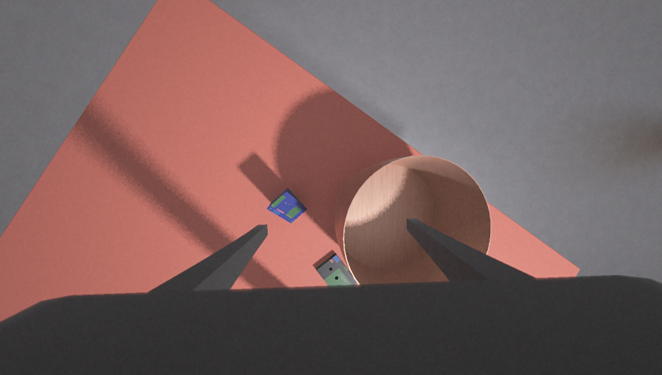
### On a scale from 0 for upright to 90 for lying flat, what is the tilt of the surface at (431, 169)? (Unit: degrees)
About 4°

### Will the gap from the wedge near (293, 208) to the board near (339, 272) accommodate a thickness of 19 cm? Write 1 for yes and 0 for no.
0

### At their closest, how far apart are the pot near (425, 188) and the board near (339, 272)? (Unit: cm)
About 2 cm

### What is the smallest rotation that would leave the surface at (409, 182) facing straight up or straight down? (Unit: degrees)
About 0°

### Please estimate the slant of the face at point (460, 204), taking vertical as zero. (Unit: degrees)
About 3°

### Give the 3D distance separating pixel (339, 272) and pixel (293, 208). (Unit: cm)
About 17 cm

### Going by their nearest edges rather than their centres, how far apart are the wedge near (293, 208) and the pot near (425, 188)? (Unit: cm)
About 5 cm

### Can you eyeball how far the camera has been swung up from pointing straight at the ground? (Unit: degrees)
About 10°

